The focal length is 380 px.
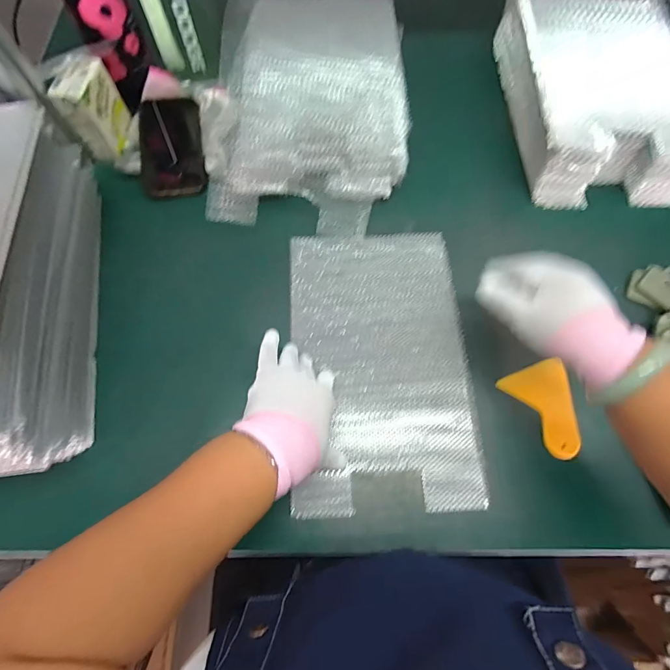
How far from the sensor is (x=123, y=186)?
506mm

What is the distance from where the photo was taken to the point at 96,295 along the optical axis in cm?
46.9

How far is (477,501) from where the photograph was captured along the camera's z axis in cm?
38.4

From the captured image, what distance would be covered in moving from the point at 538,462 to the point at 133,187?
0.607 m

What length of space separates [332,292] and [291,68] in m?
0.291

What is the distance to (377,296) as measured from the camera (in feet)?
1.524

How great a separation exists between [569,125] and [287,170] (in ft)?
1.120

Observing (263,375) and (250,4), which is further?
(250,4)

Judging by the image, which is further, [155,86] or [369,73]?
[155,86]

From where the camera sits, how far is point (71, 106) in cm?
45.3

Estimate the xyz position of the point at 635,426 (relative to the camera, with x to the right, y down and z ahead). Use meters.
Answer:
(0.232, 0.071, 0.291)

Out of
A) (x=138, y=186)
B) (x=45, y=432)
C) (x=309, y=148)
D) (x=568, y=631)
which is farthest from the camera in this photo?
(x=138, y=186)

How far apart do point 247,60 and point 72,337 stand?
1.346 ft

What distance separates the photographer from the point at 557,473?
0.402m

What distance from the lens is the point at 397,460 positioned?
0.402 meters

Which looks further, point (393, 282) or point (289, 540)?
point (393, 282)

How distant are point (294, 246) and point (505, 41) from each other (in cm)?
48.2

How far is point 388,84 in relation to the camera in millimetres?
469

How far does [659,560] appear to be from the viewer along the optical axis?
0.523 m

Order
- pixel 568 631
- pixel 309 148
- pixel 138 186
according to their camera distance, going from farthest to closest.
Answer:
pixel 138 186 → pixel 309 148 → pixel 568 631

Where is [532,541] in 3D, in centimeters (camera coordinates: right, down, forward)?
(20.5, 21.4, 39.0)

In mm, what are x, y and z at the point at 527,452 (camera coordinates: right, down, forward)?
(212, 129, 414)

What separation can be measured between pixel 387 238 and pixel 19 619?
48.2 centimetres
